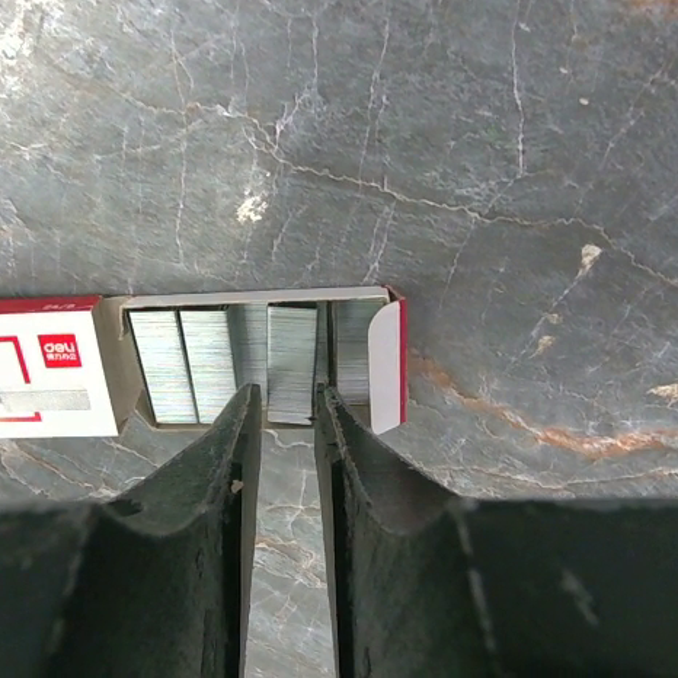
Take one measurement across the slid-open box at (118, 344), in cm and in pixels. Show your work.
Real size ≈ 3.7 cm
Endpoints: (118, 297), (120, 429)
Size in the image = sqrt((120 - 118)^2 + (429 - 297)^2) = 132 px
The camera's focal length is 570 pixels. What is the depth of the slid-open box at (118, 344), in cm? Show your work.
Depth = focal length * real size / size in the image = 570 * 3.7 / 132 = 16.0 cm
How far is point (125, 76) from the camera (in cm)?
12.5
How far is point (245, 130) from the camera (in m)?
0.128
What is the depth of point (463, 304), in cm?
14.4
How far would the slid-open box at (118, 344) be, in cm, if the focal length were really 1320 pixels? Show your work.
Depth = focal length * real size / size in the image = 1320 * 3.7 / 132 = 37.0 cm
